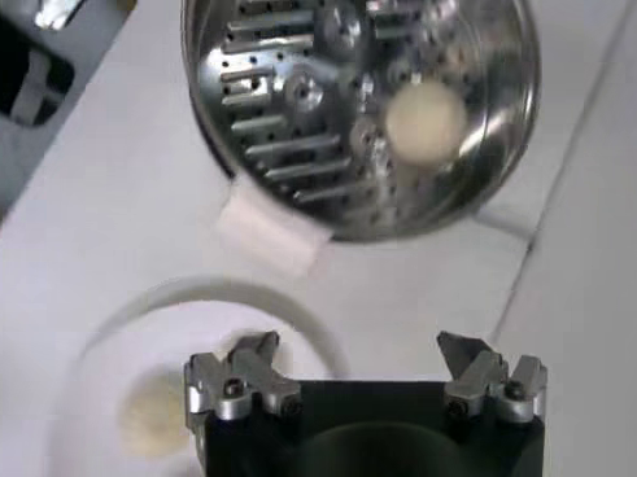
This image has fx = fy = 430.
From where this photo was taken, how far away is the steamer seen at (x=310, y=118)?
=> About 38.6cm
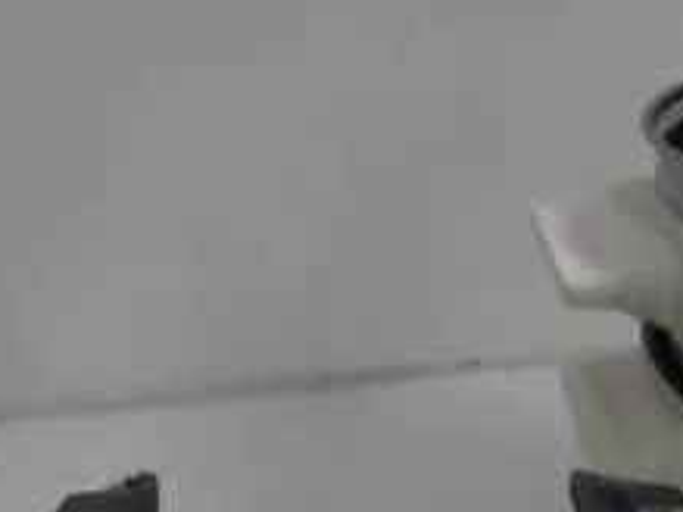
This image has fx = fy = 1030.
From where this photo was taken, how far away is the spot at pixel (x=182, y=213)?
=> About 65.7cm
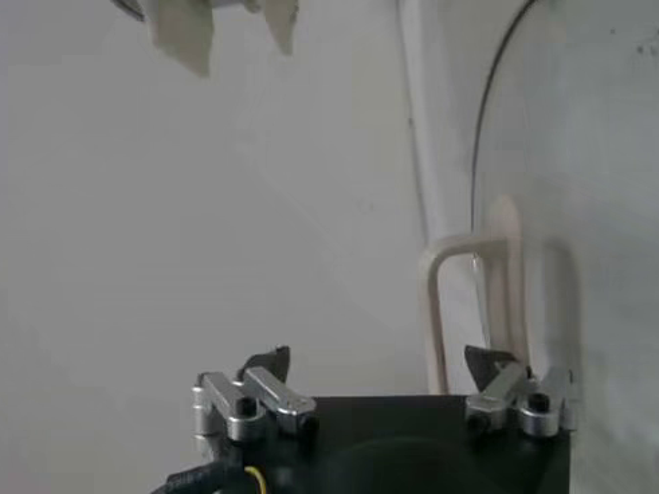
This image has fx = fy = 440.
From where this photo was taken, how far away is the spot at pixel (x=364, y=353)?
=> About 61.9cm
